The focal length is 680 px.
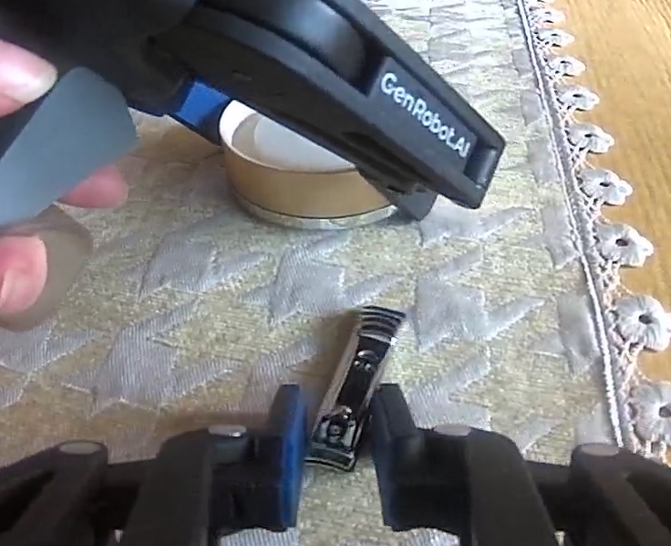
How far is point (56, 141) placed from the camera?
0.133 metres

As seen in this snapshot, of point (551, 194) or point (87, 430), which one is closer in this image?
point (87, 430)

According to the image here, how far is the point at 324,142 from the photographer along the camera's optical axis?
0.163 meters

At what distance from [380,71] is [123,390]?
0.365 ft

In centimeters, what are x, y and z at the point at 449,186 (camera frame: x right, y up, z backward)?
(2.6, 1.9, -15.2)

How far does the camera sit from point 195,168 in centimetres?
25.8

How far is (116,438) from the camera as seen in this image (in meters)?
0.167

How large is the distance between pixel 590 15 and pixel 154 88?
0.321 m

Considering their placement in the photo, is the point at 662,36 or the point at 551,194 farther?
the point at 662,36

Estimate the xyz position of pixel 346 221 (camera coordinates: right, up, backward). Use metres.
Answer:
(0.004, 0.017, -0.225)

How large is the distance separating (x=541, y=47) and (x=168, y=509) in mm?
321

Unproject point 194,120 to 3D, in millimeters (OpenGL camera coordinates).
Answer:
(-51, 55, -240)

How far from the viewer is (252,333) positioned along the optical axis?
0.638 ft

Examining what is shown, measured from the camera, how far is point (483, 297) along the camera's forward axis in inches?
7.98

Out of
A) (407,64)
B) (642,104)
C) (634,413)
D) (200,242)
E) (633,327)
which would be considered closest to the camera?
(407,64)

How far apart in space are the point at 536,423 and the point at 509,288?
0.164 feet

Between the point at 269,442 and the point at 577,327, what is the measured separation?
0.392 feet

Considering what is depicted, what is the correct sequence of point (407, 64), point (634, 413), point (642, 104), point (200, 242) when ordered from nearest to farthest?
1. point (407, 64)
2. point (634, 413)
3. point (200, 242)
4. point (642, 104)

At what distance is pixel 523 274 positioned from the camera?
20.9cm

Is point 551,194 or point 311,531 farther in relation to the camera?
point 551,194

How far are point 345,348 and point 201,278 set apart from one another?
54 mm

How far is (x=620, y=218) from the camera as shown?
0.751 feet

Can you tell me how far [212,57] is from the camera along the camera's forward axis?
122 mm
